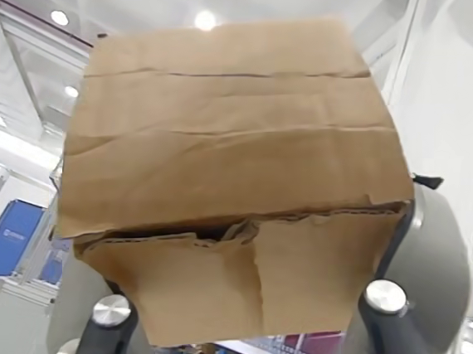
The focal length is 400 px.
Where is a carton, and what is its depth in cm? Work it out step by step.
Position in the image: (232, 152)
Edges: (58, 198), (406, 167)
Apparent span = sqrt((406 - 58)^2 + (198 - 167)^2) = 349 px
True span: about 8.3 cm
Distance from the camera = focal length * true span / apparent span = 400 * 8.3 / 349 = 9.5 cm
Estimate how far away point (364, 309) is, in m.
0.09
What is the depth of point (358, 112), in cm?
10.4
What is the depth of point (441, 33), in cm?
259.5
